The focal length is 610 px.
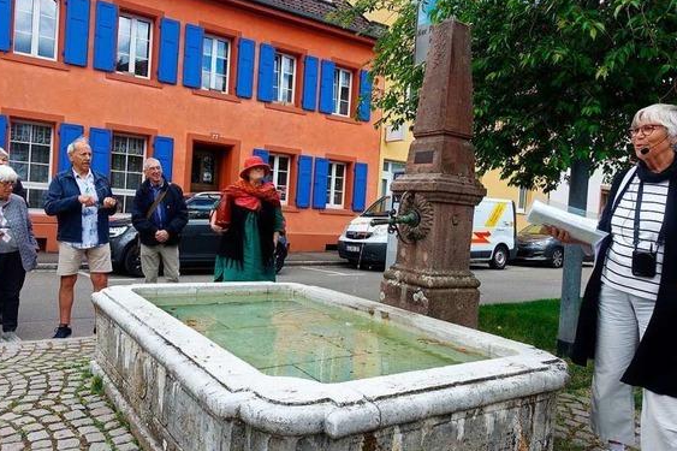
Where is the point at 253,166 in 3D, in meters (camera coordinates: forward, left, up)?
(5.02, 0.70, 0.49)

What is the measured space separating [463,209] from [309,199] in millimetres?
13329

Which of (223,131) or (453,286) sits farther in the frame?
(223,131)

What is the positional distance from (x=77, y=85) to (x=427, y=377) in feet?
43.2

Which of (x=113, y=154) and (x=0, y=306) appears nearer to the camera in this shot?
(x=0, y=306)

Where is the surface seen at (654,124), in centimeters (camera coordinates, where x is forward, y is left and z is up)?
(292, -150, 48)

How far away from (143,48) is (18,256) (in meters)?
10.3

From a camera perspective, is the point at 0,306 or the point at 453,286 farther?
the point at 0,306

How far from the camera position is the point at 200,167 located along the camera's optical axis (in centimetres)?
1637

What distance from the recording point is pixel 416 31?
6613mm

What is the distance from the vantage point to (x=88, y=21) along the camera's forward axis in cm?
1356

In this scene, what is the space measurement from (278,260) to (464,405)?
9.37 metres

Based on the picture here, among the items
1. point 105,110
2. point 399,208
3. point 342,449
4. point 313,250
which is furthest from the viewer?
point 313,250

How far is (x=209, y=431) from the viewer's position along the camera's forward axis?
241cm

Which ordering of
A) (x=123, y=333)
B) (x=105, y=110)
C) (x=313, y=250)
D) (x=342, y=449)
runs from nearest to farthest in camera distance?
1. (x=342, y=449)
2. (x=123, y=333)
3. (x=105, y=110)
4. (x=313, y=250)

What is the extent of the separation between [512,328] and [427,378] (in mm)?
4887

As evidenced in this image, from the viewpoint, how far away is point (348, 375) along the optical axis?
308cm

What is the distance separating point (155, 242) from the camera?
6.29 metres

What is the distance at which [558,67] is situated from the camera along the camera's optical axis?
539 cm

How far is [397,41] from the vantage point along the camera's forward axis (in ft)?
25.1

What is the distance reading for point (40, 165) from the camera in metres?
13.4

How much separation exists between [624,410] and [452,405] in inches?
48.7

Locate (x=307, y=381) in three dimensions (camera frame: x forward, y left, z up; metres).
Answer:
(2.38, 0.12, -0.61)
